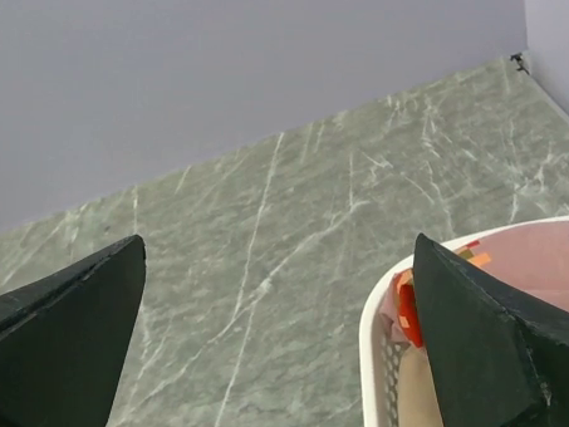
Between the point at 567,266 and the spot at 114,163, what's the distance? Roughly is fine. Around 64 cm, point to point.
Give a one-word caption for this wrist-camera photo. Container
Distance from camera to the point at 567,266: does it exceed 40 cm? no
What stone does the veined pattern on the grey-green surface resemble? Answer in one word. Marble
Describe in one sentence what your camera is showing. Two dark gripper fingers are over a grey-green surface with pale veins, with a white-rimmed container at the lower right holding something pale pink and something with orange and red on it.
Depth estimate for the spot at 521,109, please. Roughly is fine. Roughly 57 cm from the viewpoint.
